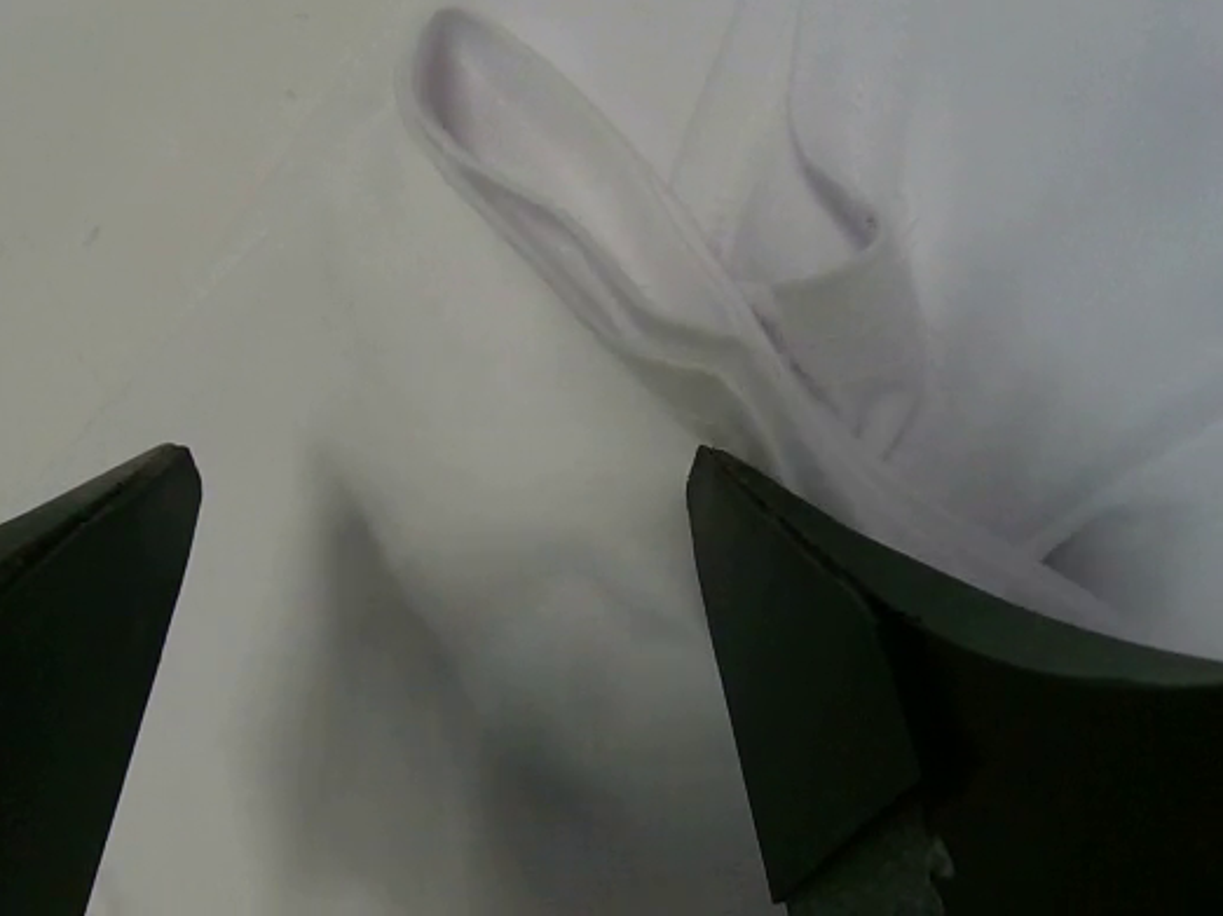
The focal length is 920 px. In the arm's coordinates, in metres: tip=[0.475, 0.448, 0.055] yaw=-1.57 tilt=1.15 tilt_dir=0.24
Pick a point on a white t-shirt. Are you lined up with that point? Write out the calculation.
White t-shirt: at (832, 85)
Going straight down, the gripper lands at: (522, 483)
Gap right in the image ≈ 0.061 m
Gap up in the image ≈ 0.066 m
Image right, in the arm's axes = (cos(yaw), sin(yaw)) = (cos(-1.57), sin(-1.57)) = (0.001, -1.000)
Image up, in the arm's axes = (-sin(yaw), cos(yaw)) = (1.000, 0.001)
Move = gap right · image right + gap up · image up = 0.061 · (0.001, -1.000) + 0.066 · (1.000, 0.001) = (0.066, -0.061) m
Goal = tip + move = (0.475, 0.448) + (0.066, -0.061) = (0.541, 0.387) m
Length of the move = √(0.066² + (-0.061)²) = 0.090 m
Lined up (within 0.02 m)? 0.090 ≥ 0.02, so no
